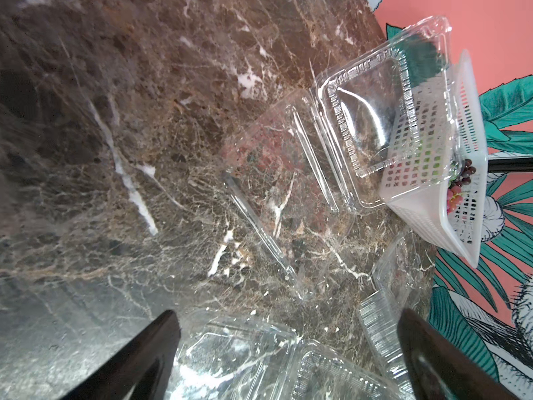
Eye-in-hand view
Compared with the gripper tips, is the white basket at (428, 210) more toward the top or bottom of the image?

top

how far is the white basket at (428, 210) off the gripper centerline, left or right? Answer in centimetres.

right: 19.6 cm

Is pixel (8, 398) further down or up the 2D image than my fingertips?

down

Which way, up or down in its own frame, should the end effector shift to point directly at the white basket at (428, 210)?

down

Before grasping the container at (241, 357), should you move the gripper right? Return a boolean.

false

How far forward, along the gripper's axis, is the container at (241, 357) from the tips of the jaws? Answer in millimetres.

59 mm

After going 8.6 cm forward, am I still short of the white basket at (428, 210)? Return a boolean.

true

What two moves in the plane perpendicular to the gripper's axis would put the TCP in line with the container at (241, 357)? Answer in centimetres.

left: 4.1 cm; down: 13.2 cm

